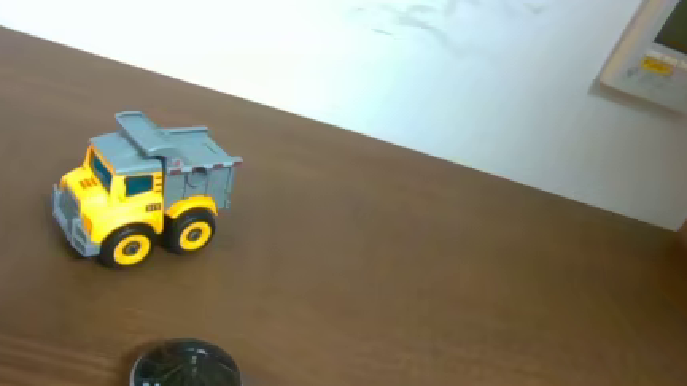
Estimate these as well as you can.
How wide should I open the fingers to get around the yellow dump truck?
9.1 centimetres
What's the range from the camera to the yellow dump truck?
30.3 centimetres
